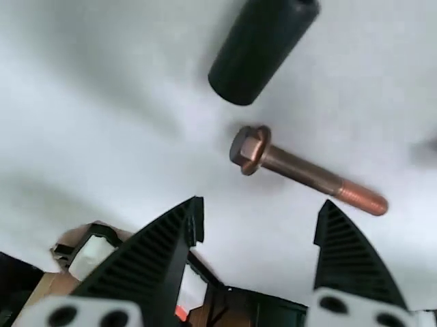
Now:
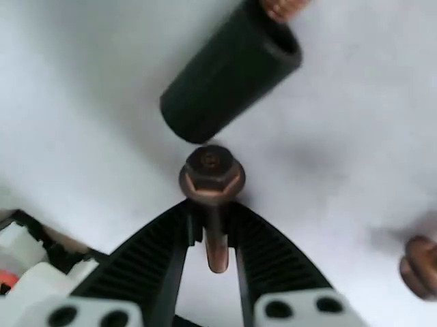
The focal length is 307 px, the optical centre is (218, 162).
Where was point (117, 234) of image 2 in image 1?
hidden
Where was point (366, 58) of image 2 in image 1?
out of view
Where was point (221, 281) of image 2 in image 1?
[272, 235]
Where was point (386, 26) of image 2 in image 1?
out of view
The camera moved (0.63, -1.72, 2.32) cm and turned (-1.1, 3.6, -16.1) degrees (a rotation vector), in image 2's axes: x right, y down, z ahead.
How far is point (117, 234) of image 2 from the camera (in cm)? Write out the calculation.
Match in image 1: hidden, so can't triangulate
Estimated depth ≈ 16.5 cm
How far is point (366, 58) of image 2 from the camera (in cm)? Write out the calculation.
Match in image 1: out of view, so can't triangulate
Estimated depth ≈ 6.9 cm
